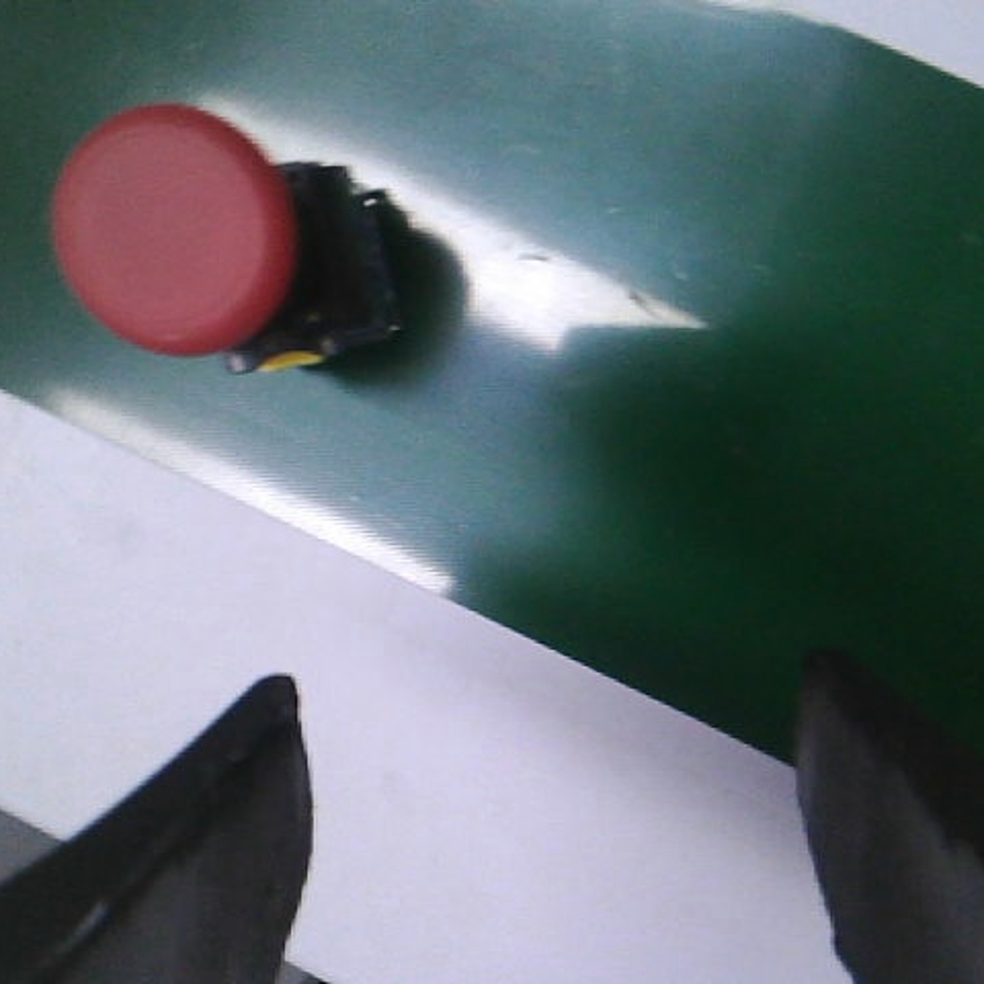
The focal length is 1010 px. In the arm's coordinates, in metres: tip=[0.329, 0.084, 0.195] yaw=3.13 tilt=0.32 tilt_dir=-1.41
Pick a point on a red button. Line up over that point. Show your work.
Red button: at (201, 234)
Spot straight below the gripper: (589, 590)
Gap right in the image ≈ -0.059 m
Gap up in the image ≈ 0.067 m
Image right, in the arm's axes = (cos(yaw), sin(yaw)) = (cos(3.13), sin(3.13)) = (-1.000, 0.012)
Image up, in the arm's axes = (-sin(yaw), cos(yaw)) = (-0.012, -1.000)
Move = gap right × image right + gap up × image up = -0.059 × (-1.000, 0.012) + 0.067 × (-0.012, -1.000) = (0.058, -0.068) m
Goal = tip + move = (0.329, 0.084) + (0.058, -0.068) = (0.387, 0.016) m
Distance to move = √(0.058² + (-0.068)²) = 0.089 m
Lined up before moving (within 0.02 m)? 0.089 ≥ 0.02, so no
